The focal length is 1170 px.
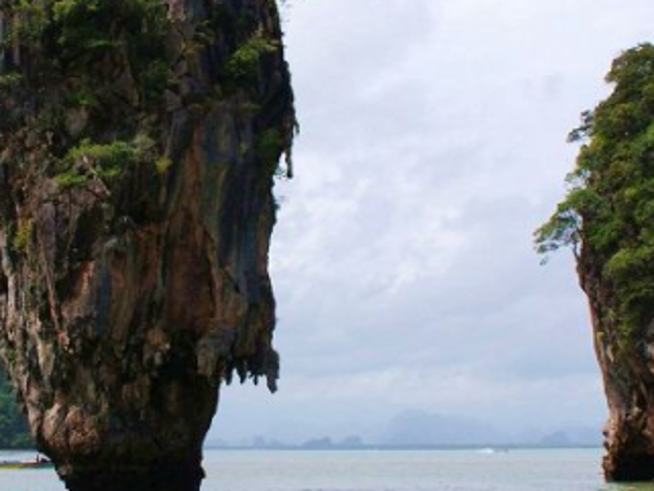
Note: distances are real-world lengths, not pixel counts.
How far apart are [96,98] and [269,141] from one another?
13.9 ft

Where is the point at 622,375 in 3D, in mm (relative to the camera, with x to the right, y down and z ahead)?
(8659, 3820, 35734)

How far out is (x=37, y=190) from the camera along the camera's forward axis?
83.2 ft

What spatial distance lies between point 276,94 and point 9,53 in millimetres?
6472

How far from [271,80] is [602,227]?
1160 centimetres

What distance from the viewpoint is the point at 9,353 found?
27454 mm

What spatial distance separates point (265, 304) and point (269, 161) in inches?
135

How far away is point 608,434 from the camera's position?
123ft

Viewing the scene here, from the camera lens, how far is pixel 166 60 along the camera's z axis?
26.2 metres

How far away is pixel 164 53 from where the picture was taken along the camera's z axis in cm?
2623

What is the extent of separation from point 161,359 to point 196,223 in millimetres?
3118

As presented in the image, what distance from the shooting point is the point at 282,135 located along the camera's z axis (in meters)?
28.2

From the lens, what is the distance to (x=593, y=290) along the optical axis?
36.9 m

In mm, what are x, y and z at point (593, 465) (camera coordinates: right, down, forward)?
(16629, 13762, 76142)

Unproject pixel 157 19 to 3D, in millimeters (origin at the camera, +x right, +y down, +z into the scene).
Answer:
(-3810, -5090, 26011)

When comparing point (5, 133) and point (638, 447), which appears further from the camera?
point (638, 447)

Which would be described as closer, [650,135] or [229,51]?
[229,51]

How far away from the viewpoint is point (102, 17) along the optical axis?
2568cm

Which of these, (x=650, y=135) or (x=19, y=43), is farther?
(x=650, y=135)

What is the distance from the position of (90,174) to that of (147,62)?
322 centimetres

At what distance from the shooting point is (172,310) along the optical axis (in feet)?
85.0
